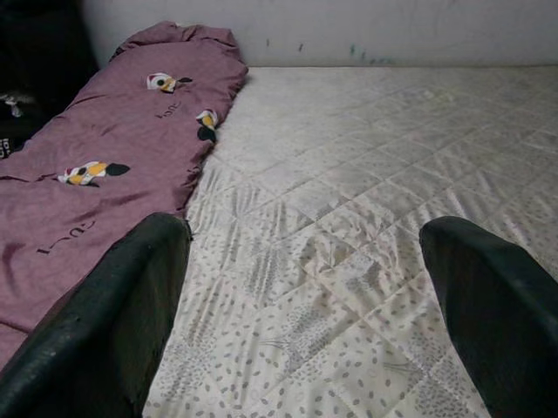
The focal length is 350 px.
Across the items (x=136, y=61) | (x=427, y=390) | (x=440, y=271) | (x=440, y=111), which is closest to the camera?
(x=440, y=271)

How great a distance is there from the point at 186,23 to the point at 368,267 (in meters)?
1.15

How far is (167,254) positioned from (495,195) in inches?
29.14

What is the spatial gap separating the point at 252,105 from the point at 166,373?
0.79 m

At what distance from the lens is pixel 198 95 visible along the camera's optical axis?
103.4 cm

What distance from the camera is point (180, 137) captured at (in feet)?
2.77

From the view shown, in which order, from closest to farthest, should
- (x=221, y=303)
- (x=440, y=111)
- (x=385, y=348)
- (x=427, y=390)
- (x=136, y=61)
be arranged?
(x=427, y=390) → (x=385, y=348) → (x=221, y=303) → (x=440, y=111) → (x=136, y=61)

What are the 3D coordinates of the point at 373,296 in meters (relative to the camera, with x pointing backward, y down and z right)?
(-0.507, 0.128, 0.133)

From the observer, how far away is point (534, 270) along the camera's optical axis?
0.225ft

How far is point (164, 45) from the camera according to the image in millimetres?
1213

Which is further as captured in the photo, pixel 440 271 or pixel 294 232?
pixel 294 232

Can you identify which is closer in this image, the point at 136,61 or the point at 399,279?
the point at 399,279

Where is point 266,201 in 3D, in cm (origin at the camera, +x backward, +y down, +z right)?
(-68.7, -0.9, -2.7)

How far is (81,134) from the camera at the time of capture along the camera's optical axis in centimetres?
90.1

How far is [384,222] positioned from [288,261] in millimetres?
192

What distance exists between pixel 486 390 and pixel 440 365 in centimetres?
40.9

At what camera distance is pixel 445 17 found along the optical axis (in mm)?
1188

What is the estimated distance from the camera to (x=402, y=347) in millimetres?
445

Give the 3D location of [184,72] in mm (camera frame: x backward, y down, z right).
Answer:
(-1133, -429, -307)

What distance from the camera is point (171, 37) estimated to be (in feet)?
4.05

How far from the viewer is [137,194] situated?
667mm

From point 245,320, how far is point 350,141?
0.53m
